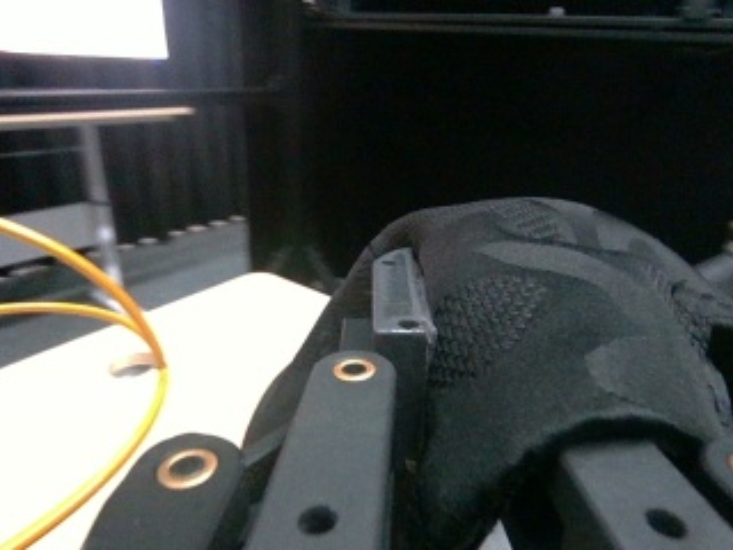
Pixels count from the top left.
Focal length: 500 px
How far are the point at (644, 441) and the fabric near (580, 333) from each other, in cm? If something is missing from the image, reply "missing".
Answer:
1.7 centimetres
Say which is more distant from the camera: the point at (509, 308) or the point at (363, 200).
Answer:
The point at (363, 200)
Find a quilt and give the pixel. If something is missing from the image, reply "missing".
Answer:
missing
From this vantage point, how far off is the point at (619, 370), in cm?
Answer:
6.6 centimetres
